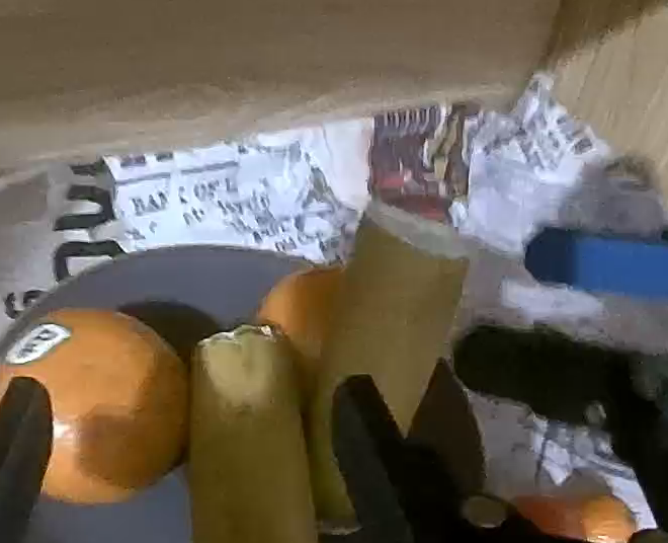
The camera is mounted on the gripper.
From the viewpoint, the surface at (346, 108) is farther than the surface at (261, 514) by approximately 21.2 cm.
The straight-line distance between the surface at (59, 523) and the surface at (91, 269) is 11.4 cm.
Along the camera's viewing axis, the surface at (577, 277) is 18.1 cm out.
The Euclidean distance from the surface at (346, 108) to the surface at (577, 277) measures 22.9 cm.
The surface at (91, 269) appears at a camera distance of 25.3 cm.
